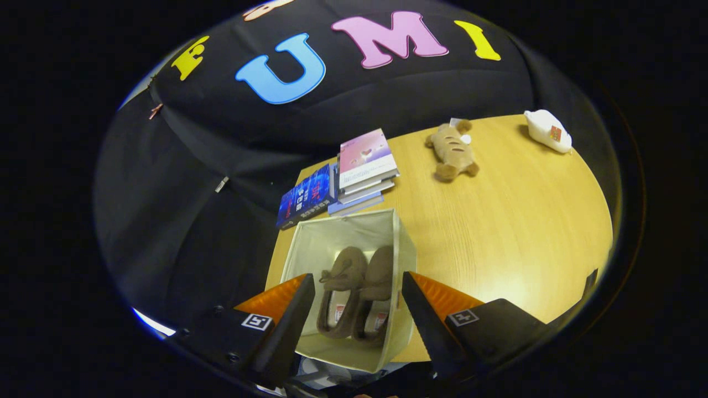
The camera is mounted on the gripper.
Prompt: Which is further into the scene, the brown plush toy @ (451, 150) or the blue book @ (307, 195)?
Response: The blue book.

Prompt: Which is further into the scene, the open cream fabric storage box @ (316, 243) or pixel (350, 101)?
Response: Pixel (350, 101).

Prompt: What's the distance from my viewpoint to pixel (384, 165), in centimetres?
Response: About 44cm.

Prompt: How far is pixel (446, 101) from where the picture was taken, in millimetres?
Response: About 531mm.

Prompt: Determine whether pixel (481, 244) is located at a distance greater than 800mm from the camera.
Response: No.

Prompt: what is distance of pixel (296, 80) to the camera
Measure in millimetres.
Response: About 465mm.

